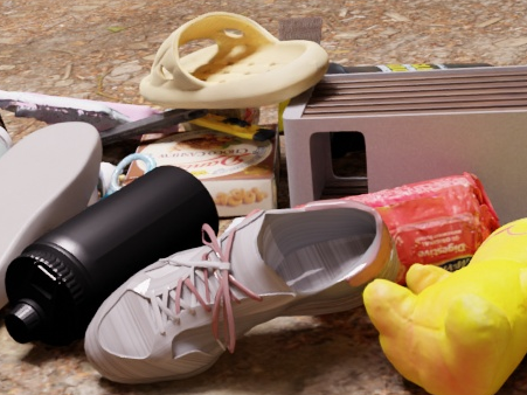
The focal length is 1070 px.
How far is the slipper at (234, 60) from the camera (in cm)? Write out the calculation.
Opposite edges: (152, 61), (329, 61)
True span across the view ≈ 16.8 cm
Span in pixels = 329 − 152 = 177 px
Depth = focal length × true span / span in pixels = 1070 × 16.8 / 177 = 101.6 cm
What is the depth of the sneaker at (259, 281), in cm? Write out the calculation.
Opposite edges: (85, 356), (388, 230)
True span across the view ≈ 22.7 cm
Span in pixels = √((388 − 85)² + (356 − 230)²) = 328 px
Depth = focal length × true span / span in pixels = 1070 × 22.7 / 328 = 74.1 cm
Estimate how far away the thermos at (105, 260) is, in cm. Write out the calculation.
Opposite edges: (7, 331), (200, 181)
True span across the view ≈ 19.7 cm
Span in pixels = √((200 − 7)² + (331 − 181)²) = 244 px
Depth = focal length × true span / span in pixels = 1070 × 19.7 / 244 = 86.4 cm
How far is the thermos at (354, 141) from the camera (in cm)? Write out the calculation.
Opposite edges: (280, 128), (489, 65)
True span across the view ≈ 21.8 cm
Span in pixels = √((489 − 280)² + (128 − 65)²) = 218 px
Depth = focal length × true span / span in pixels = 1070 × 21.8 / 218 = 107.0 cm
